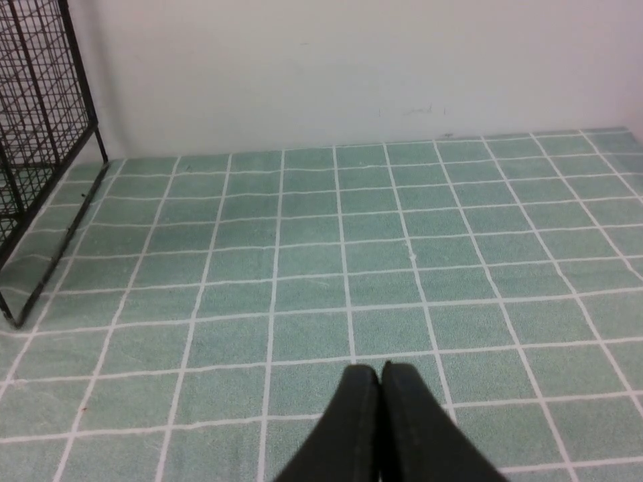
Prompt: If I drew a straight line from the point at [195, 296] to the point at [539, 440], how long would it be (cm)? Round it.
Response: Roughly 23 centimeters.

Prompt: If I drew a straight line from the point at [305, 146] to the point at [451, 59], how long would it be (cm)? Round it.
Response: Roughly 16 centimeters.

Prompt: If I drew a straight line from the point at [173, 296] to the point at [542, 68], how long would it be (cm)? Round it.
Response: Roughly 38 centimeters.

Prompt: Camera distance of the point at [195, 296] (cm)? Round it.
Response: Roughly 41 centimeters.

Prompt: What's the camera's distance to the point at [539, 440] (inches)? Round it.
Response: Roughly 11 inches.

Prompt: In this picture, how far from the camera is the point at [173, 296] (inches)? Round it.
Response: Roughly 16 inches.

